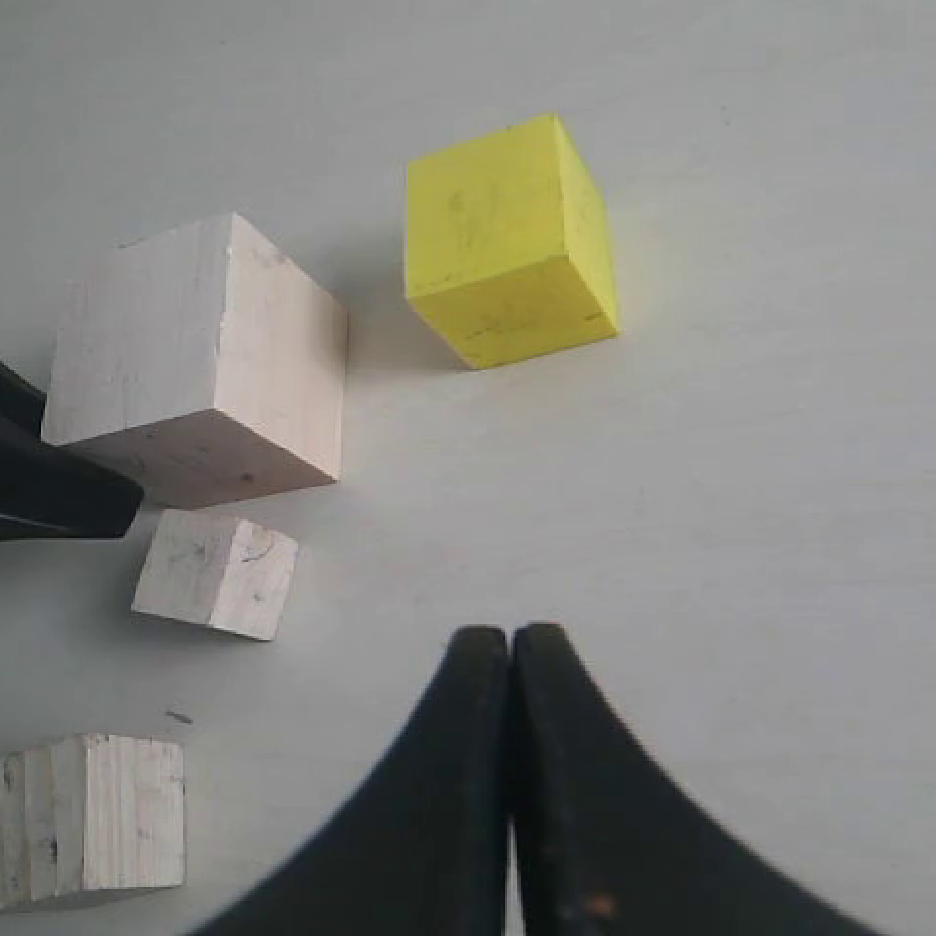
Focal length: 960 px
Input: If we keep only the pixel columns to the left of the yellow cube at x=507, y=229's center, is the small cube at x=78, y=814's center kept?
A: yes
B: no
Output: A: yes
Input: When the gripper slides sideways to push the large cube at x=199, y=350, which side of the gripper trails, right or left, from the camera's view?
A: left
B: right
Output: B: right
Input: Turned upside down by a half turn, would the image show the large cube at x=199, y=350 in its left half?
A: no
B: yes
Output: A: no
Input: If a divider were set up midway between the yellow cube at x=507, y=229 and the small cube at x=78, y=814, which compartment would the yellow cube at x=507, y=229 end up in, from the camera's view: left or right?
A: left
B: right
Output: B: right
